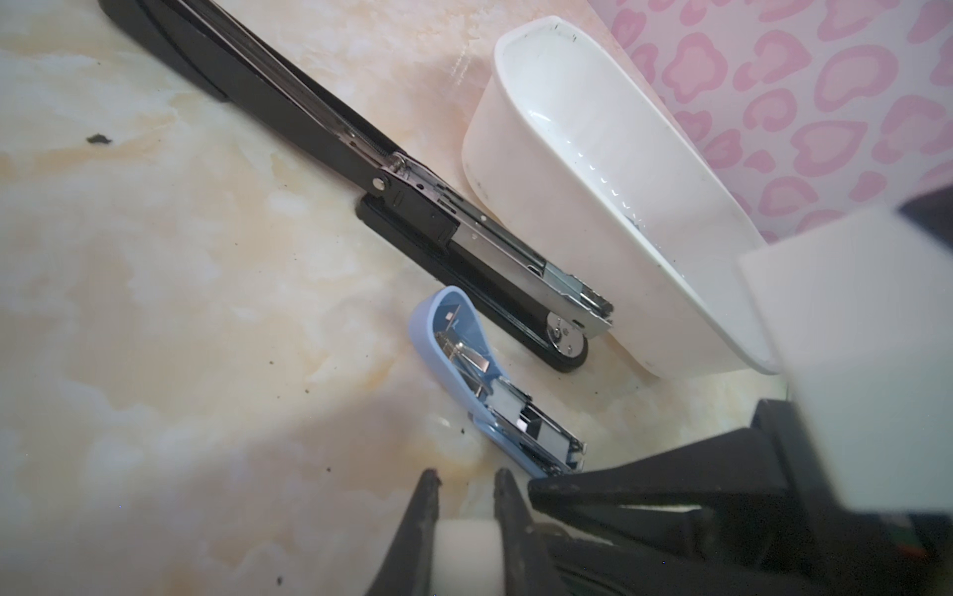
In the gripper frame, the long black stapler's up/down displacement from the approach line is 4.3 cm up.
To line the gripper up with the long black stapler, it needs to move 1.4 cm to the left.
